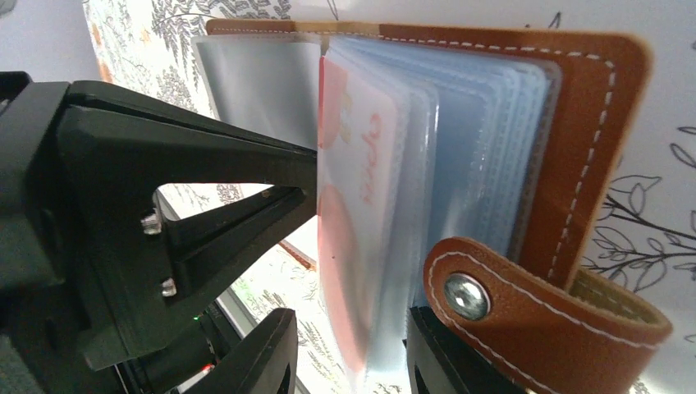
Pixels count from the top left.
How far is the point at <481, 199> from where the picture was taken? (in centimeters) 7.2 cm
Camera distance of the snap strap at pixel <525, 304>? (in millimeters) 58 mm
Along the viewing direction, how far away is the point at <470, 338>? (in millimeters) 69 mm
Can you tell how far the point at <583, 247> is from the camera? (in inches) 2.6 in
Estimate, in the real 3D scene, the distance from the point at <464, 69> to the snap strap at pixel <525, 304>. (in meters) 0.044 m
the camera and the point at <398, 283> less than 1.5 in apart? no
